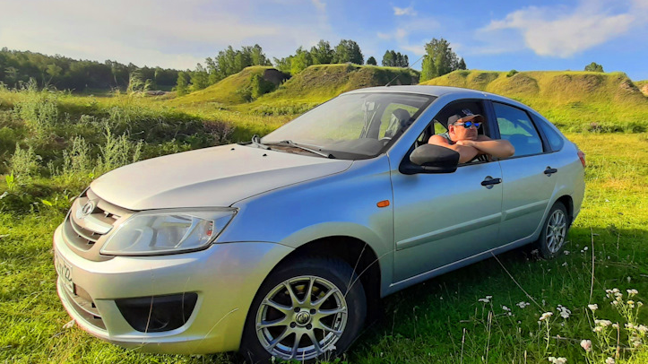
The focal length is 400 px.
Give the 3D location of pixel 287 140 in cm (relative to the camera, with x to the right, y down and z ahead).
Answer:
(-28, -34, 323)

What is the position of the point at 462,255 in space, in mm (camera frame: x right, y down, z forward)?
(1045, 548, 2951)

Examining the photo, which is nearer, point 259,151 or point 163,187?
point 163,187

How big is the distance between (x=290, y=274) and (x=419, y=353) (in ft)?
3.30

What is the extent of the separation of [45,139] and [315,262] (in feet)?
24.4

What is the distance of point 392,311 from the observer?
299 cm

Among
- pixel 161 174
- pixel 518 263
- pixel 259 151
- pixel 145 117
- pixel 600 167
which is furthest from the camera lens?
pixel 600 167

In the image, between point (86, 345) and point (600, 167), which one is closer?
point (86, 345)

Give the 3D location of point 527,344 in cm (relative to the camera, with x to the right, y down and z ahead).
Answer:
(123, 98, 234)

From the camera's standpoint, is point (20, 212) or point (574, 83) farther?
point (574, 83)

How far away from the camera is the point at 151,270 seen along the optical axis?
192 centimetres

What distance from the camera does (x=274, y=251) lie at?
2.02 m

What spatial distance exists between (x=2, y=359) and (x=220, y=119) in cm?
980

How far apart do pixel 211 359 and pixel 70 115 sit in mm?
8975

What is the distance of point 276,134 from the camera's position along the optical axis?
3498mm

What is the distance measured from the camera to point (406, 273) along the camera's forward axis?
2.64 metres

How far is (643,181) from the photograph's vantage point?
961 centimetres

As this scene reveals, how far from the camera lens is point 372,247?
2.40m

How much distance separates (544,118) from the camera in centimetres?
416

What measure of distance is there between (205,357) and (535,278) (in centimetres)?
271

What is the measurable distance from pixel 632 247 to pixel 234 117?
39.3 feet

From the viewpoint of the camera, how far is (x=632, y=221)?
5433 mm

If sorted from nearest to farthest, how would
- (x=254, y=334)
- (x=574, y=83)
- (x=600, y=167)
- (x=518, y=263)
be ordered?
1. (x=254, y=334)
2. (x=518, y=263)
3. (x=600, y=167)
4. (x=574, y=83)
